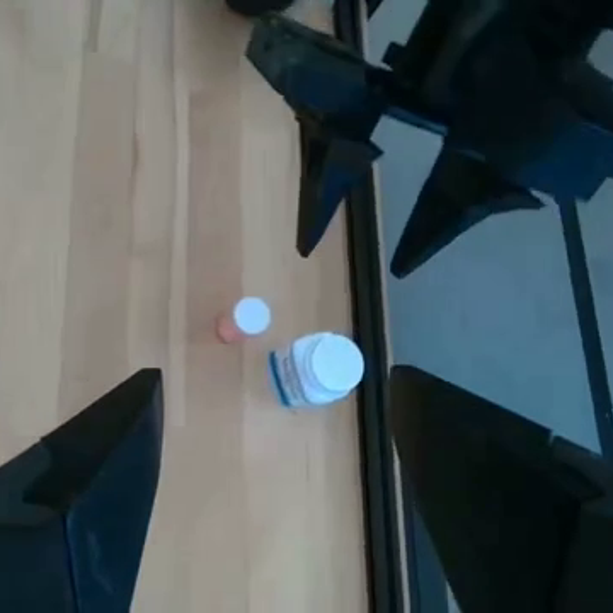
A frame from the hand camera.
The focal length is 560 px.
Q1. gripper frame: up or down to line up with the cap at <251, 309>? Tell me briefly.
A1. It's down.

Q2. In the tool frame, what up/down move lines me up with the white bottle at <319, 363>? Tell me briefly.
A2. Move 4.5 in down.

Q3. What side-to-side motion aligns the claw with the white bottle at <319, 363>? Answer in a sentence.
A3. Measured left/right from the fingertips, the white bottle at <319, 363> sits 2.0 in right.

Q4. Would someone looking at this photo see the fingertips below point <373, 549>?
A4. No.

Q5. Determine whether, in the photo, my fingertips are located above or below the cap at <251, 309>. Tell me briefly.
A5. The fingertips appear below the cap at <251, 309> in the photo.

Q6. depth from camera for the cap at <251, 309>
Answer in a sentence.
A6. Along the camera's viewing axis, the cap at <251, 309> is 15.5 in out.

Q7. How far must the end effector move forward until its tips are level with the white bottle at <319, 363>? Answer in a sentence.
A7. The remaining forward travel before the fingers are even with the white bottle at <319, 363> is 9.6 in.

